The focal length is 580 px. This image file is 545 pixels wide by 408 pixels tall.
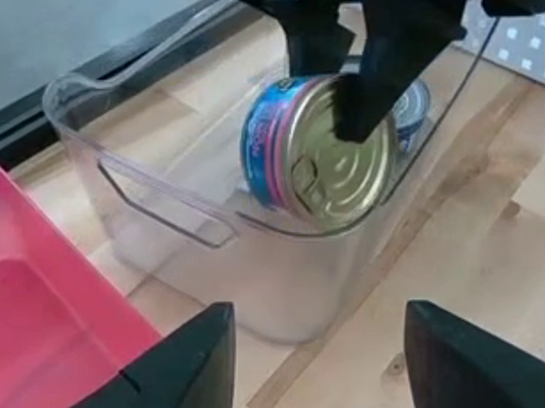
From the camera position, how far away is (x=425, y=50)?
28.8 cm

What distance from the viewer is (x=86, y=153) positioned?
265mm

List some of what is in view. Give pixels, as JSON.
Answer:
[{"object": "clear bin", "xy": [164, 204]}]

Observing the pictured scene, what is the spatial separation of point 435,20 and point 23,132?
276 mm

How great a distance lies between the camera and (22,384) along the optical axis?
287mm

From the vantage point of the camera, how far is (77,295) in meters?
0.302

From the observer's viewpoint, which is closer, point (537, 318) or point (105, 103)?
point (537, 318)

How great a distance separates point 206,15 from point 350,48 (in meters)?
0.187

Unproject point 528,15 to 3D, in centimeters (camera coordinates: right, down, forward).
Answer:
(12.1, -9.0, 27.5)

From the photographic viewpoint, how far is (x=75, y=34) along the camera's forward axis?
2.070 metres

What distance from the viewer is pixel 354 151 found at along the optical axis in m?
0.300

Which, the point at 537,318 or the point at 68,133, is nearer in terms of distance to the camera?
the point at 68,133

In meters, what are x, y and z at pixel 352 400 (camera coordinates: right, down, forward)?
(0.040, 0.099, 0.287)

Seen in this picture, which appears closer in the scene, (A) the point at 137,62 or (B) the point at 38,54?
(A) the point at 137,62

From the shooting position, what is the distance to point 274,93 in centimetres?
28.4

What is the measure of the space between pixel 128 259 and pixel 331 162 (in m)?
0.136

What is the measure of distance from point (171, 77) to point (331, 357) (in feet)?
0.879

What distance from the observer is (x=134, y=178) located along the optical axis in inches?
10.22
